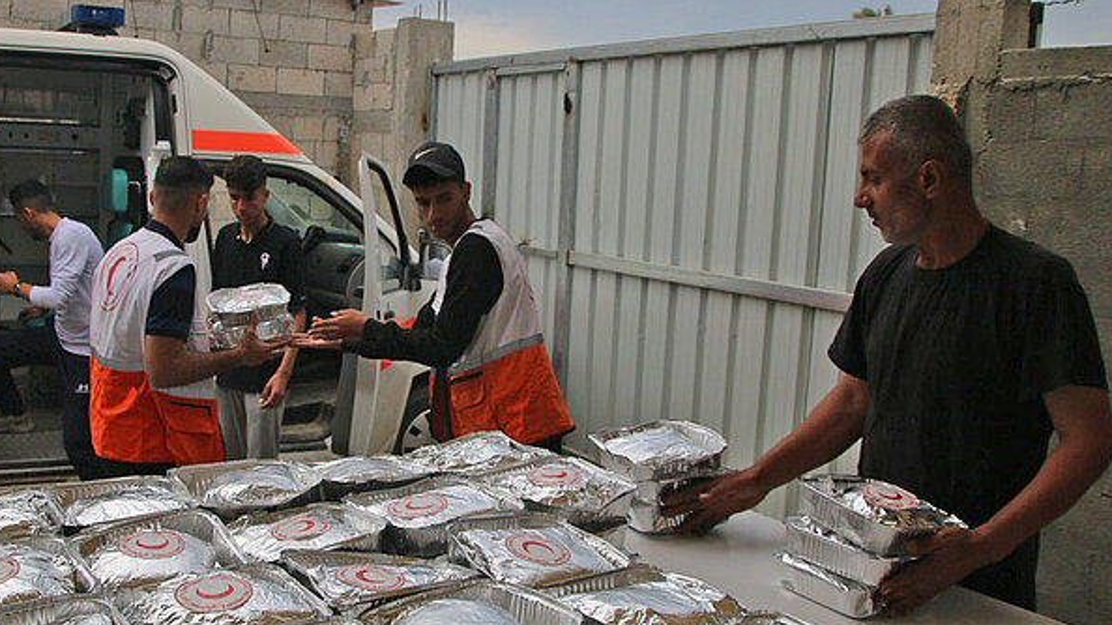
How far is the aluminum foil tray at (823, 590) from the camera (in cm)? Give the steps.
Edges: (782, 570), (877, 611)
Physical size ≈ 22.5 cm
Size in pixels = √((877 - 782)² + (611 - 570)²) = 103 px
Focal length ≈ 1010 px
Depth = focal length × physical size / size in pixels = 1010 × 22.5 / 103 = 220.6 cm
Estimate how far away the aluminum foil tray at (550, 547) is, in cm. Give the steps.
Edges: (447, 548), (631, 560)
Physical size ≈ 36.6 cm
Size in pixels = √((631 - 447)² + (560 - 548)²) = 184 px
Depth = focal length × physical size / size in pixels = 1010 × 36.6 / 184 = 200.9 cm
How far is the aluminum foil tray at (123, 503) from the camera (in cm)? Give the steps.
Edges: (59, 511), (182, 486)
Physical size ≈ 27.6 cm
Size in pixels = √((182 - 59)² + (511 - 486)²) = 126 px
Depth = focal length × physical size / size in pixels = 1010 × 27.6 / 126 = 221.2 cm
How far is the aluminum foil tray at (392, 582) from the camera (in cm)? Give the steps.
Edges: (296, 578), (479, 573)
Physical size ≈ 33.6 cm
Size in pixels = √((479 - 296)² + (578 - 573)²) = 183 px
Depth = focal length × physical size / size in pixels = 1010 × 33.6 / 183 = 185.4 cm
